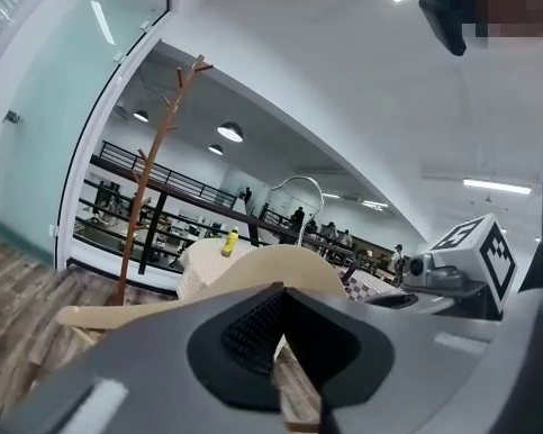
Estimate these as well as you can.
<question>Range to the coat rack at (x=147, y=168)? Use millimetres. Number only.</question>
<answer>692</answer>
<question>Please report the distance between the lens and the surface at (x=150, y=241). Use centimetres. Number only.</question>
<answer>140.0</answer>
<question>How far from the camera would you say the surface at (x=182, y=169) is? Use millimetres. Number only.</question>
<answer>6678</answer>
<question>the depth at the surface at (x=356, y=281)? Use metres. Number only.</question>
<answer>1.922</answer>
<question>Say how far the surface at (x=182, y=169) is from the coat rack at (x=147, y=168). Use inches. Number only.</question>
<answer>276.6</answer>
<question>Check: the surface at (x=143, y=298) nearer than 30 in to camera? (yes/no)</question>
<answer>no</answer>
